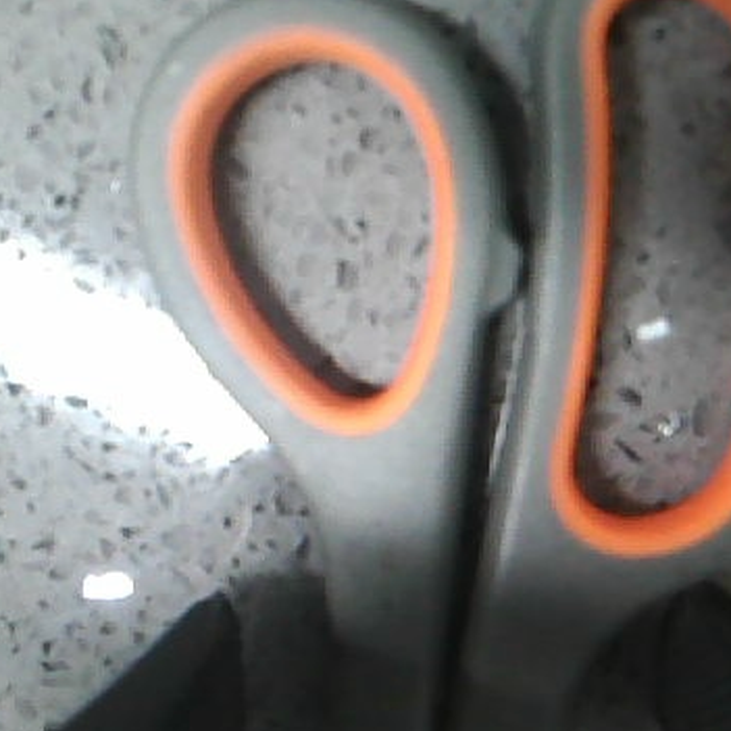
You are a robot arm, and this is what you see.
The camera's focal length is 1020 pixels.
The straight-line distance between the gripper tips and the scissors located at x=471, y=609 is 0.6 centimetres.
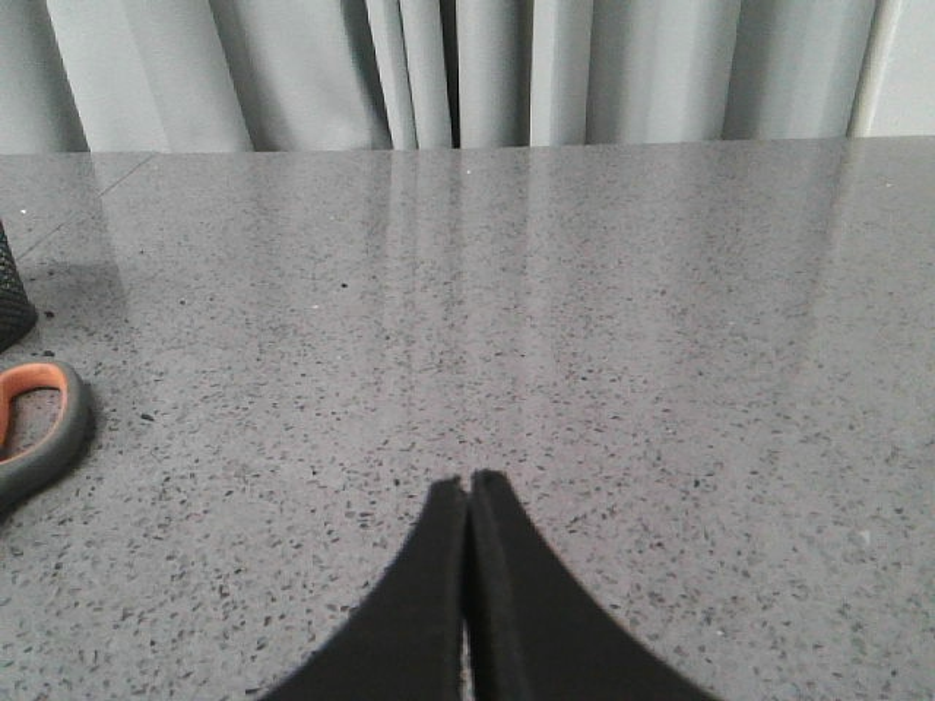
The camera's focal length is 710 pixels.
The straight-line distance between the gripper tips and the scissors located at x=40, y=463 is 17.4 centimetres.
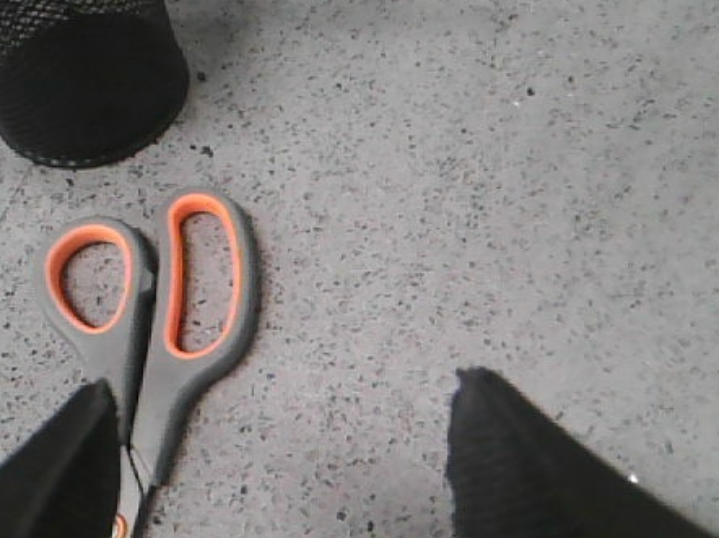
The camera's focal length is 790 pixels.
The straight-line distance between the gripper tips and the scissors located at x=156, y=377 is 14.7 centimetres.
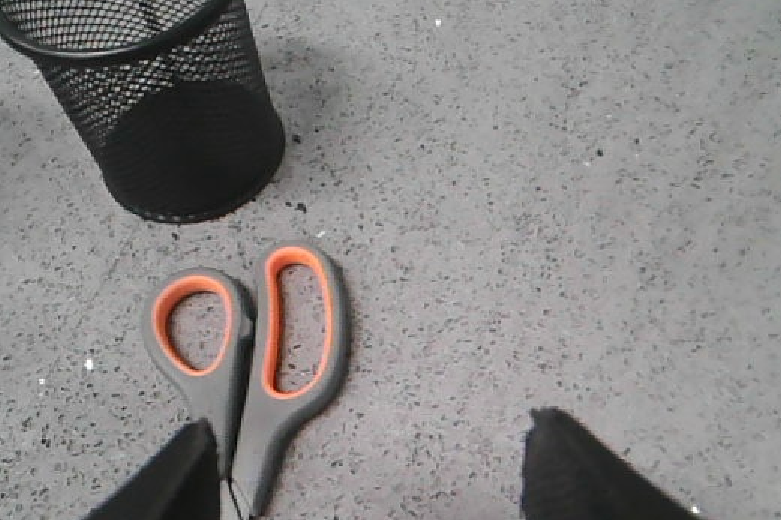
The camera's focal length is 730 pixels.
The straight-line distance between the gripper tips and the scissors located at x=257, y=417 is 14.6 centimetres.
